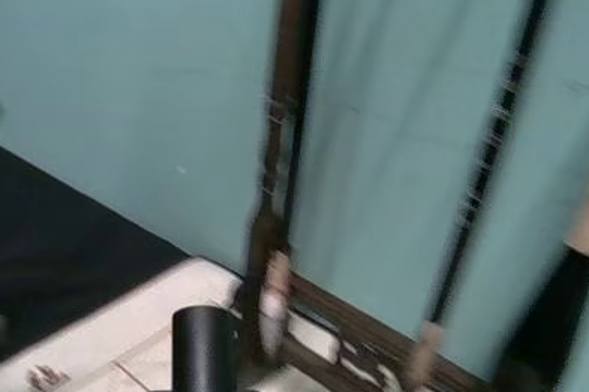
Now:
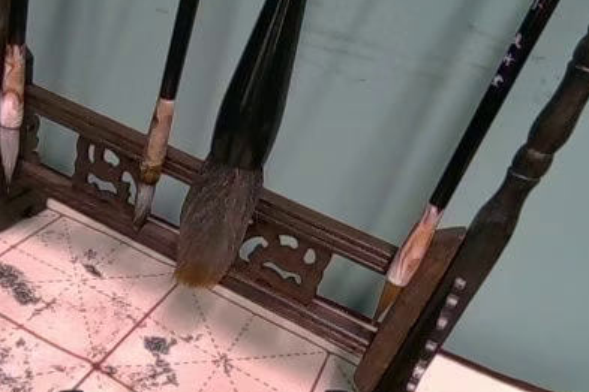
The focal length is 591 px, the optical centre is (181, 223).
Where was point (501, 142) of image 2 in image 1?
out of view
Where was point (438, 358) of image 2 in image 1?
out of view
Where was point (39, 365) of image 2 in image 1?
out of view
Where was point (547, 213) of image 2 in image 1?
out of view
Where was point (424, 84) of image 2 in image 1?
out of view
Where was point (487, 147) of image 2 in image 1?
out of view
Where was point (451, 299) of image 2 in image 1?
out of view
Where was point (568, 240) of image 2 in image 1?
out of view
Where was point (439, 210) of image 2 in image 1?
out of view
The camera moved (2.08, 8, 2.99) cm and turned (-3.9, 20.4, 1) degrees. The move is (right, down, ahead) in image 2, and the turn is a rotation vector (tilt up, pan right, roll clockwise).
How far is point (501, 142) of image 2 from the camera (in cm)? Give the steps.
Match in image 1: out of view, so can't triangulate
Estimated depth ≈ 31.6 cm
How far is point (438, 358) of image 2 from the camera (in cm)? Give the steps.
Match in image 1: out of view, so can't triangulate
Estimated depth ≈ 35.7 cm
